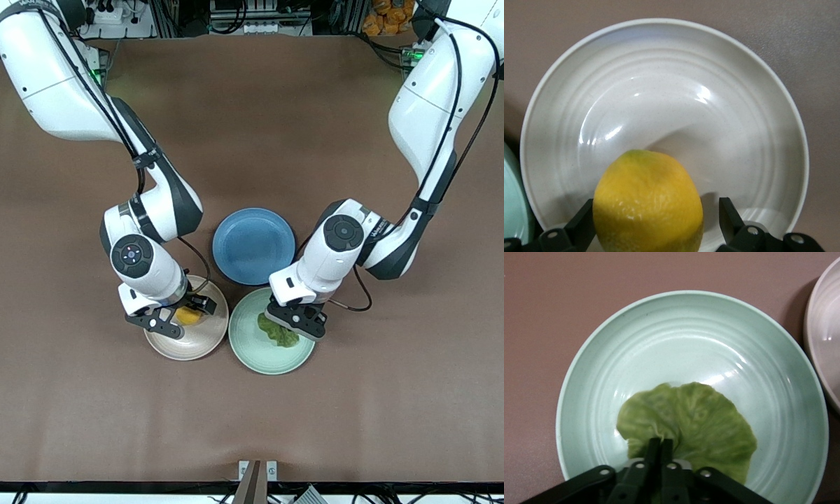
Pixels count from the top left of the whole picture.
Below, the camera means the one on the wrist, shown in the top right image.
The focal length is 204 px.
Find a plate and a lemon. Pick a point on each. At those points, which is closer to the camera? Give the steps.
Plate: pixel (662, 78), depth ≈ 14.6 cm
Lemon: pixel (648, 202), depth ≈ 10.2 cm
Compare the depths: 10.2 < 14.6
Answer: lemon
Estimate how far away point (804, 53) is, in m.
0.141
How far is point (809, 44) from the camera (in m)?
0.139
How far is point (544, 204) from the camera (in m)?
0.154
